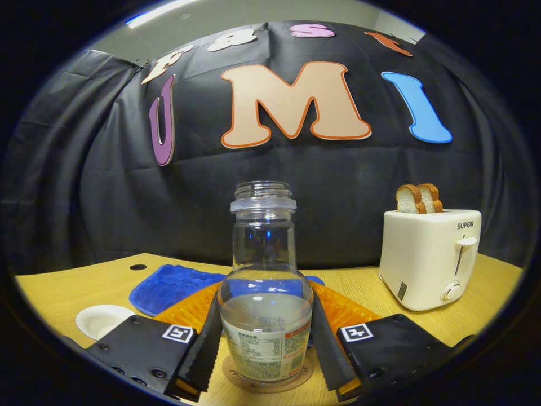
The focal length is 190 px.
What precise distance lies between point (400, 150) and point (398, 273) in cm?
32.2

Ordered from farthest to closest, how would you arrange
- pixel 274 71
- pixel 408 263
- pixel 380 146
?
pixel 274 71, pixel 380 146, pixel 408 263

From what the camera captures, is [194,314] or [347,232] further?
[347,232]

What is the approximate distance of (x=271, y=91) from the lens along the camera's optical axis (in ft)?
1.281

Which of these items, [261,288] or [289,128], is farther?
[289,128]

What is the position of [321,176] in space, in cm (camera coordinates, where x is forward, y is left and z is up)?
(39.4, -11.7, 6.9)

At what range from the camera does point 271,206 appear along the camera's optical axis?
94 mm

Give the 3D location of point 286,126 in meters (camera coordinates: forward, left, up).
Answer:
(0.394, -0.039, 0.209)

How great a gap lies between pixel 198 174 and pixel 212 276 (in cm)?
30.5

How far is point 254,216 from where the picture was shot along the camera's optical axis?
9.5 cm

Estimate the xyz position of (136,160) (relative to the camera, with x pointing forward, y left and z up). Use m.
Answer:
(0.533, 0.517, 0.189)

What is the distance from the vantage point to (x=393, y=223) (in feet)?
0.929

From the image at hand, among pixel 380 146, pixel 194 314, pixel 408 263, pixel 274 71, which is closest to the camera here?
pixel 194 314

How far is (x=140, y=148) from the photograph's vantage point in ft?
1.731

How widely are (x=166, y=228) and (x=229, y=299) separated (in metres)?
0.545

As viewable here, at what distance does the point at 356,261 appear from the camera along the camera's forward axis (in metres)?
0.408

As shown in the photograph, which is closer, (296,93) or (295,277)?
(295,277)

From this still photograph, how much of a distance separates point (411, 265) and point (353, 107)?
41.4 centimetres

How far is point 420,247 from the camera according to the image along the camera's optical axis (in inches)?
6.87

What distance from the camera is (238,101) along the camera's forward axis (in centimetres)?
41.0

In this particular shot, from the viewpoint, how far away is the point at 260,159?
1.379 ft

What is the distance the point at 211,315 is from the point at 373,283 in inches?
14.47

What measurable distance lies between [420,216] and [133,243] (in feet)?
2.939
